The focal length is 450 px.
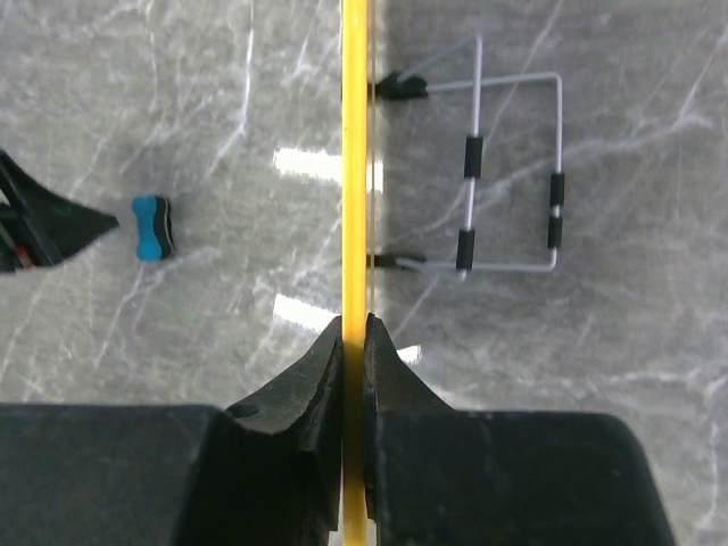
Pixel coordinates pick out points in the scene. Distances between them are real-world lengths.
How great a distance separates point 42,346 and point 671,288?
0.722m

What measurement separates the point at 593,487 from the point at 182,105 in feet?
1.751

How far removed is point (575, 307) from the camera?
35.6 cm

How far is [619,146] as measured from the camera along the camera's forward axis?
33.6 centimetres

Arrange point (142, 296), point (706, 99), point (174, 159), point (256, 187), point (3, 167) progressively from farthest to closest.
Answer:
point (142, 296) > point (174, 159) > point (256, 187) > point (3, 167) > point (706, 99)

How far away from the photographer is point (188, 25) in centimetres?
46.6

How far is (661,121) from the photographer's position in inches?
12.78

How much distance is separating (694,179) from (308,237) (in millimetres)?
319

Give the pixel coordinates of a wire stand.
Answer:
(512, 171)

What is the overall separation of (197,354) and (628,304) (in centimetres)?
42.8

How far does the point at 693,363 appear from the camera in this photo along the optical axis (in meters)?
0.330

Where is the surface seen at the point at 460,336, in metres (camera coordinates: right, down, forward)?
(0.076, 0.057, 0.391)

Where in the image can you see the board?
[355, 171]

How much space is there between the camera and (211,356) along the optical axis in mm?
491

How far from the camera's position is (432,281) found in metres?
0.395

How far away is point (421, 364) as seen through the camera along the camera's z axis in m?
0.406

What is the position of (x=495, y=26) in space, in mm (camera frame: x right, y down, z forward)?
(99, -198, 360)

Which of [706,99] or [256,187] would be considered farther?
[256,187]

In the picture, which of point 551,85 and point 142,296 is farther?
point 142,296
